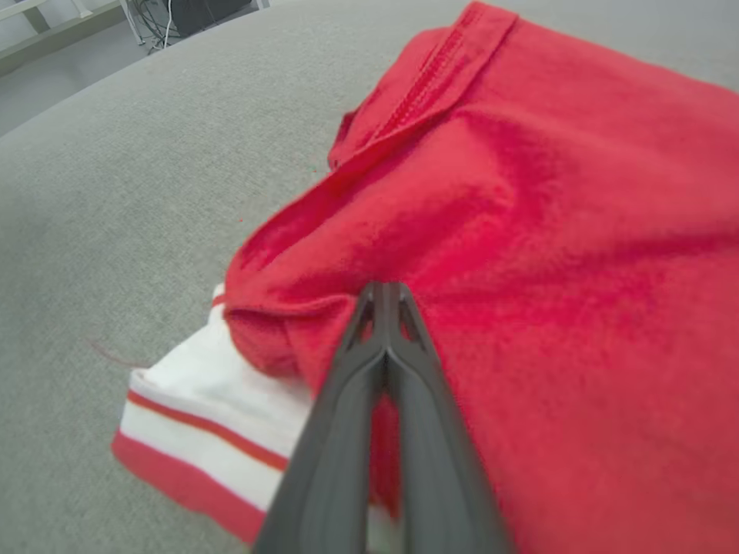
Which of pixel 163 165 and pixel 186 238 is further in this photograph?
pixel 163 165

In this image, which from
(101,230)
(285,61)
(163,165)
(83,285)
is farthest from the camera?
(285,61)

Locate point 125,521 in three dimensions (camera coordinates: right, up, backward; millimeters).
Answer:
(-68, -68, -105)

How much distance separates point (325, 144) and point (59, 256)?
0.14 m

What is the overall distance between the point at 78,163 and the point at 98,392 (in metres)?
0.17

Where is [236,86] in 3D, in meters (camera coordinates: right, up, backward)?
(-0.092, 0.132, -0.261)

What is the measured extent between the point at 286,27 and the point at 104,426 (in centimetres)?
35.9

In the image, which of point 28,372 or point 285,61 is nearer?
point 28,372

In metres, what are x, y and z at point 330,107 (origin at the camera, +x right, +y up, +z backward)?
(-0.023, 0.098, -0.217)

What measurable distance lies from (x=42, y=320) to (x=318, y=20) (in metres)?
0.33

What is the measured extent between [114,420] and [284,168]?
0.404 ft

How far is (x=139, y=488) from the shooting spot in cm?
10.9

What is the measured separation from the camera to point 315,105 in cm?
22.1

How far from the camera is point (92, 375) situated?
0.14 metres

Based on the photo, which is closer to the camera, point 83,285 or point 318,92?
point 83,285

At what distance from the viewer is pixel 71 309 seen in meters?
0.16

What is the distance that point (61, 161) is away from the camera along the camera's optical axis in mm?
238

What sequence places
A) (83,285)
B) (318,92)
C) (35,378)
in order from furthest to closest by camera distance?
1. (318,92)
2. (83,285)
3. (35,378)

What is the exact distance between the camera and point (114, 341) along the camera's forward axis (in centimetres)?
14.4

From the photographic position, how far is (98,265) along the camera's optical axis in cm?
17.3

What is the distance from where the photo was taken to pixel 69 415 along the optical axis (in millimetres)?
129

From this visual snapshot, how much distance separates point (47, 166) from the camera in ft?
0.78

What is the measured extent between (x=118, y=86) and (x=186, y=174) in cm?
18.1
